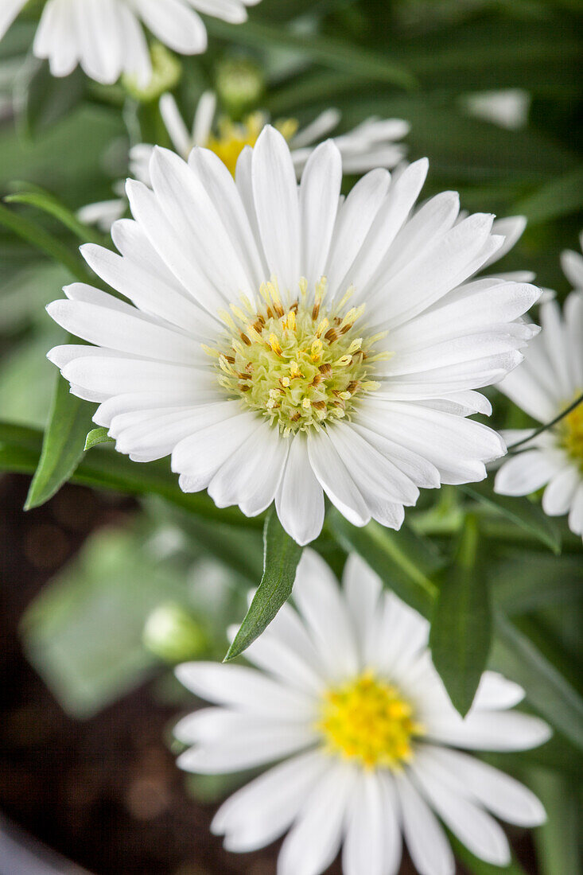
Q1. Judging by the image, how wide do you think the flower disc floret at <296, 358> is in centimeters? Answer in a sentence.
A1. The breadth of the flower disc floret at <296, 358> is about 1.2 centimetres.

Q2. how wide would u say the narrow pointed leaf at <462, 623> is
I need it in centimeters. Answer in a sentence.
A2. The estimated width of the narrow pointed leaf at <462, 623> is 0.4 centimetres.

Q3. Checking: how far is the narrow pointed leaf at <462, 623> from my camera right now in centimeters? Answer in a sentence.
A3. The narrow pointed leaf at <462, 623> lies at roughly 9.4 centimetres from the camera.

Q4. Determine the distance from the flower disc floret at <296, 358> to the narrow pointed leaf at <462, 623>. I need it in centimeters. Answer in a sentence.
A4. The real-world distance between the flower disc floret at <296, 358> and the narrow pointed leaf at <462, 623> is approximately 2.4 centimetres.

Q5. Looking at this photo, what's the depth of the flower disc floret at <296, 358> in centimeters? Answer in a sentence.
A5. Seen from the camera, the flower disc floret at <296, 358> lies at a depth of 9.4 centimetres.

